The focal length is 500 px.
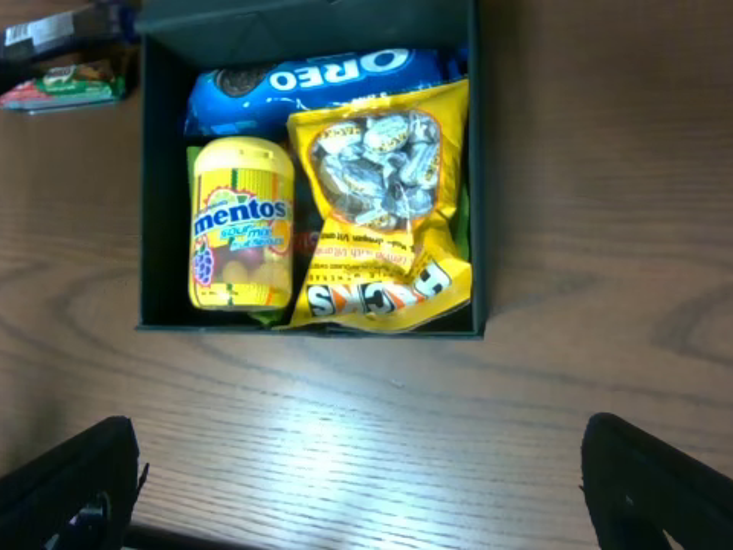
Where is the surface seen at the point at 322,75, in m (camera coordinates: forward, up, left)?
(0.300, 0.122, 0.027)

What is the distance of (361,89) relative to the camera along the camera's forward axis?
0.973ft

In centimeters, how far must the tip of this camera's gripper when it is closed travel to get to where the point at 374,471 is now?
25.6

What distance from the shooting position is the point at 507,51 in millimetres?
316

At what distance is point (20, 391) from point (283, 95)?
0.334m

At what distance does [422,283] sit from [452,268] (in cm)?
1.8

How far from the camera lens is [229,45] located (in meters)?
0.302

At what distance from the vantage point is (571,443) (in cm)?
30.2

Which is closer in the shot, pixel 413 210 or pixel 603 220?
pixel 413 210

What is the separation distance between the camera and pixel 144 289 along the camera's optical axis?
11.31 inches

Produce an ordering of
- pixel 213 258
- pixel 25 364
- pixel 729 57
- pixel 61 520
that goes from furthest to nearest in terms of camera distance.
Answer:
pixel 25 364 > pixel 729 57 > pixel 213 258 > pixel 61 520

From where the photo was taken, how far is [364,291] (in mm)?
271

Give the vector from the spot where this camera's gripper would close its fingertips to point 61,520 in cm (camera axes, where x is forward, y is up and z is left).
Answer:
(-2.4, -0.2, 4.2)

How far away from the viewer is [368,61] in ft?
0.975

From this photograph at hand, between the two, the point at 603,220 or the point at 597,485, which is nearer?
the point at 597,485

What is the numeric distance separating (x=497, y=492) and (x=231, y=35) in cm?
32.4

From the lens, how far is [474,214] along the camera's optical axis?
0.803ft

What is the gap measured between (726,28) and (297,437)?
36.5cm

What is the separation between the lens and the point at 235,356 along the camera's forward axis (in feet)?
1.175

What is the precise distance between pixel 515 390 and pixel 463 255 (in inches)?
4.08

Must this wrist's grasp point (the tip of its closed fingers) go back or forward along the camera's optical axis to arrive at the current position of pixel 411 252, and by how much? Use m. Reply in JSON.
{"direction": "forward", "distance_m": 0.173}

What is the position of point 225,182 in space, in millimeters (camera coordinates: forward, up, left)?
(261, 49, 75)

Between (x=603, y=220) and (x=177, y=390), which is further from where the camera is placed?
(x=177, y=390)

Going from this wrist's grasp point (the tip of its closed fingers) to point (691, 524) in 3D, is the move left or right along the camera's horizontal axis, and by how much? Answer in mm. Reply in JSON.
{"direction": "right", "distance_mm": 46}

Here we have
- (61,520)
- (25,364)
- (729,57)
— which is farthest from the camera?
(25,364)

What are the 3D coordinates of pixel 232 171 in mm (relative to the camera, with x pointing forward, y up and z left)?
(262, 55, 71)

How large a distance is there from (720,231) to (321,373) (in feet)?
0.841
